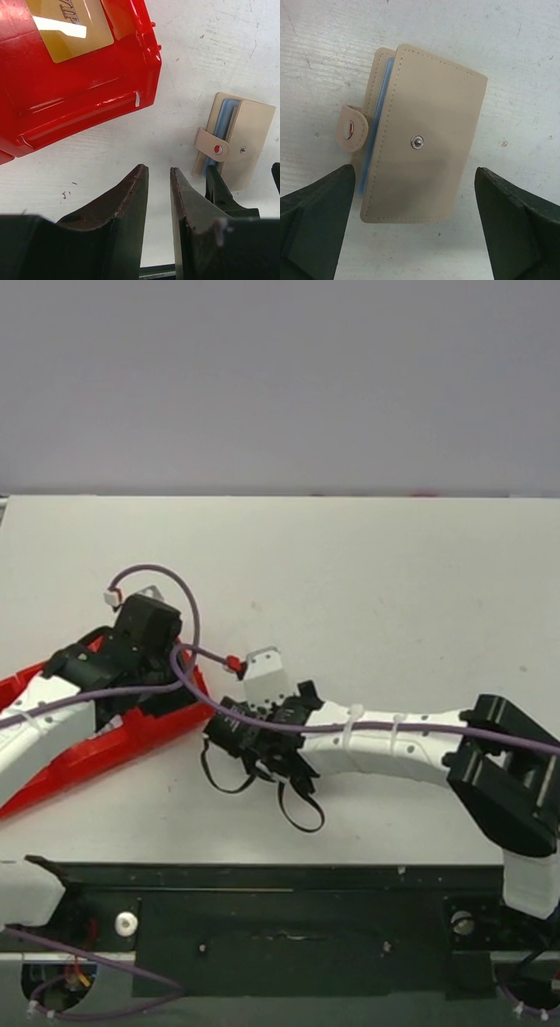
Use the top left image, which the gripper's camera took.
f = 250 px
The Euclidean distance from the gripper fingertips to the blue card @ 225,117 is 15.5 cm.
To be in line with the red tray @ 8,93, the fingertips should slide 12.6 cm left.
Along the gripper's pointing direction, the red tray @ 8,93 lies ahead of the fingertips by 7.9 cm.
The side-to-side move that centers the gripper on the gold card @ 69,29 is 7.5 cm left.
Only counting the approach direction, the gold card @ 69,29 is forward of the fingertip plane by 11.8 cm.
